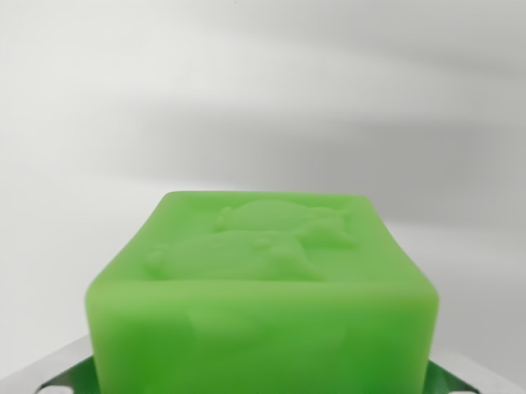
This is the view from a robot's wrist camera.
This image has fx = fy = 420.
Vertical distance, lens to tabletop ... 22.7 cm
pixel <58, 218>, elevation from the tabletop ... 0.0 cm
